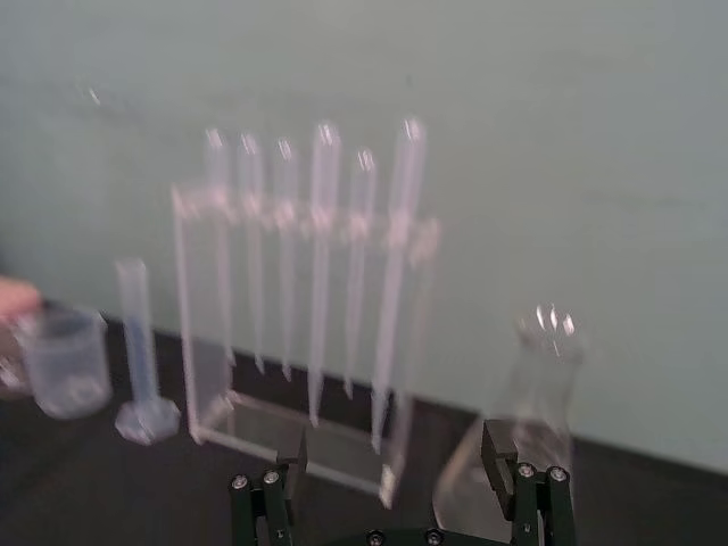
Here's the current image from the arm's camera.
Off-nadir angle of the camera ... 66 degrees
